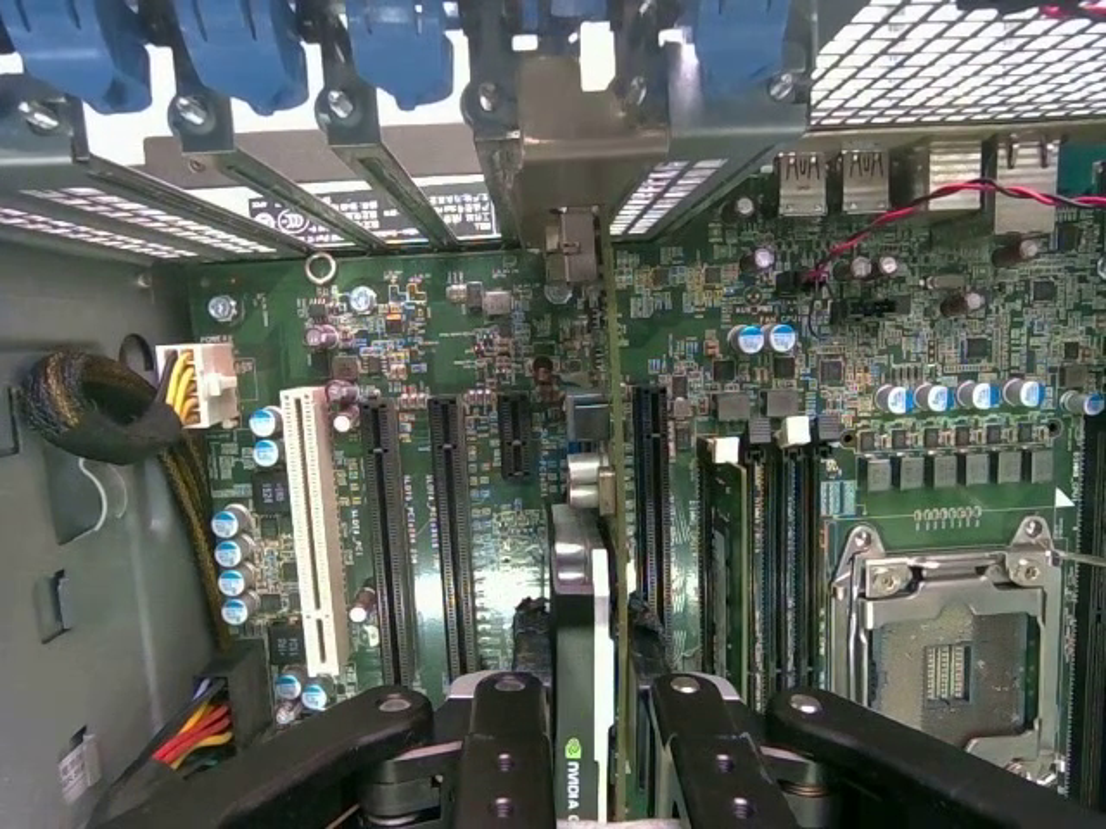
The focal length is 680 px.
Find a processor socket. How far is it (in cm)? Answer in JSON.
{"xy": [942, 638], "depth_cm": 21.8}
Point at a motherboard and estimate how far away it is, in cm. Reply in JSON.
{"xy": [851, 458], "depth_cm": 21.2}
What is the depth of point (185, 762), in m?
0.18
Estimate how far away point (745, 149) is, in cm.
10.3
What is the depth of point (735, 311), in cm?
20.6
